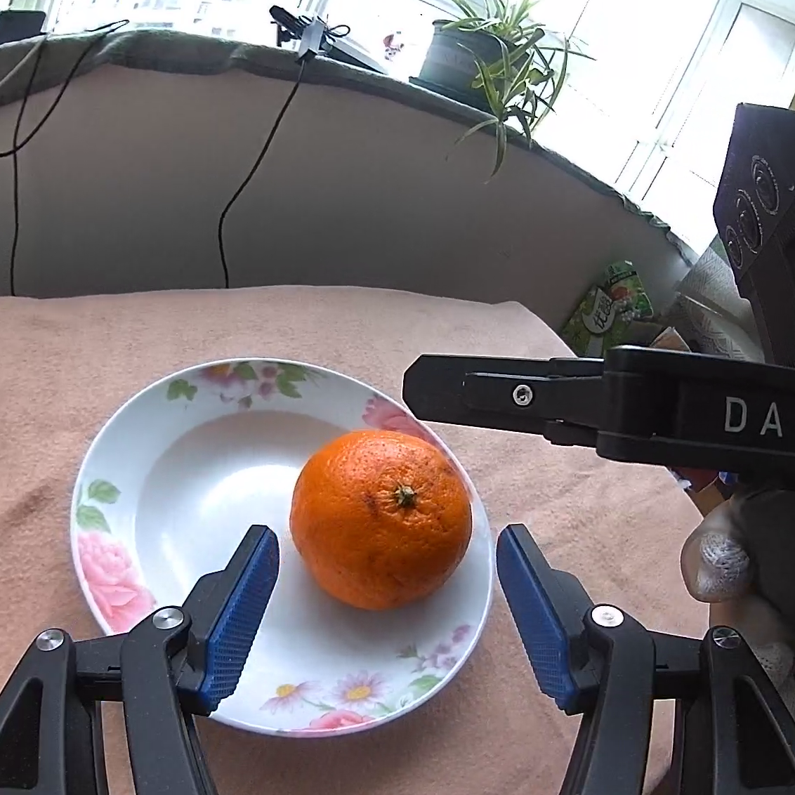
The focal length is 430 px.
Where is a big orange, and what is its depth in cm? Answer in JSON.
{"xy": [380, 520], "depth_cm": 14.5}
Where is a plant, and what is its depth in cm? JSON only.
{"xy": [489, 60], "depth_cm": 34.3}
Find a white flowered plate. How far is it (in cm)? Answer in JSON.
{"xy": [201, 488], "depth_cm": 18.3}
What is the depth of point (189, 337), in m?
0.26
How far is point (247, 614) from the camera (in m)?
0.09
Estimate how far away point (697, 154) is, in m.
1.29
